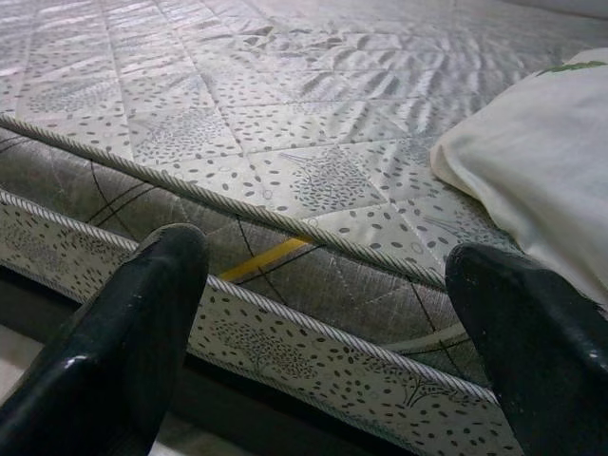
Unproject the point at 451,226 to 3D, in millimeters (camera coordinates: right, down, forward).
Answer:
(118, 0, 313)

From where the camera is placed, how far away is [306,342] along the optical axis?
0.32 metres

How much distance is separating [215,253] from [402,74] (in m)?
0.43

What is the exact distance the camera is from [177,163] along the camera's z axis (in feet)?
1.09

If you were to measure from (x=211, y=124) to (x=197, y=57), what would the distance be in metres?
0.20

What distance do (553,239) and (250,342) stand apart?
0.854 feet

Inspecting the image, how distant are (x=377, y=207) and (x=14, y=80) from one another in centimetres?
41.1

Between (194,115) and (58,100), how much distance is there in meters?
0.14

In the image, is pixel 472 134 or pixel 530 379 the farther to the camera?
pixel 472 134

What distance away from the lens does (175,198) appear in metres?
0.31

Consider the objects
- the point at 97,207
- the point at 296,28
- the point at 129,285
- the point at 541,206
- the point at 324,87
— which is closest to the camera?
the point at 129,285

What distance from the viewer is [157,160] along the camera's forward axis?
0.33 metres

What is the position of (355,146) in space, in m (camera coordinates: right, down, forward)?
(0.049, -0.082, 0.392)

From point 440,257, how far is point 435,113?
0.867 ft

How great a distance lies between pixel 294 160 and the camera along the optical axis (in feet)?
1.17

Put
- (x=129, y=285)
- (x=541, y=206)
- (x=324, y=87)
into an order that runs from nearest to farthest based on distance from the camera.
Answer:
(x=129, y=285), (x=541, y=206), (x=324, y=87)

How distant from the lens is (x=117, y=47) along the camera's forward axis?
1.717 ft

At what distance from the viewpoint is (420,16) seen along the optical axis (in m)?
0.89

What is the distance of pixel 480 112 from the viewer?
333 mm

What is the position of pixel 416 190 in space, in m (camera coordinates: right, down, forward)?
(0.098, -0.033, 0.346)

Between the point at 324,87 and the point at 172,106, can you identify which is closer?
the point at 172,106

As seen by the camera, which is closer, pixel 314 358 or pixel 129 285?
pixel 129 285

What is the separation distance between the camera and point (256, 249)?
295 millimetres
